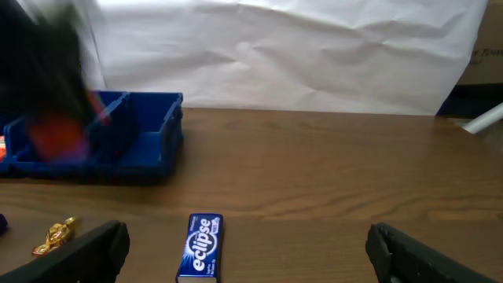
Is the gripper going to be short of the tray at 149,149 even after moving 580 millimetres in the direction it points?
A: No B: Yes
A
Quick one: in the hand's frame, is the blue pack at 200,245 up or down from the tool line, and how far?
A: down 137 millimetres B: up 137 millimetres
A
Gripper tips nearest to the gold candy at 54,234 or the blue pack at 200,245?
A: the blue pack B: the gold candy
A
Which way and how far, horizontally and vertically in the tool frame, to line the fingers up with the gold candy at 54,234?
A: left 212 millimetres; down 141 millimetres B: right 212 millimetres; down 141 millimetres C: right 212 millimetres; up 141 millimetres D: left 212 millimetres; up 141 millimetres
A
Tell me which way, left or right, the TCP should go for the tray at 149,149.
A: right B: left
B
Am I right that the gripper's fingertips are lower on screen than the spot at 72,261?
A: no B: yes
A
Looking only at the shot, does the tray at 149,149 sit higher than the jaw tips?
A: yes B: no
A
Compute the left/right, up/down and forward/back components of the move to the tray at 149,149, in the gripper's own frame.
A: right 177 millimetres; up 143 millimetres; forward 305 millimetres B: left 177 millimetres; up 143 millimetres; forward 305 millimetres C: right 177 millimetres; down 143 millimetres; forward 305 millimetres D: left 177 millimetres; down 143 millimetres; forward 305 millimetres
D
